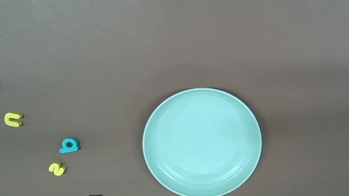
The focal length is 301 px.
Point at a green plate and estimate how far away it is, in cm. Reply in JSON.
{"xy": [201, 143], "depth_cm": 52.1}
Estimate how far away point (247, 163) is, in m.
0.52
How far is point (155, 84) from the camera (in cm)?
49.8
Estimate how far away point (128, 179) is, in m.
0.54
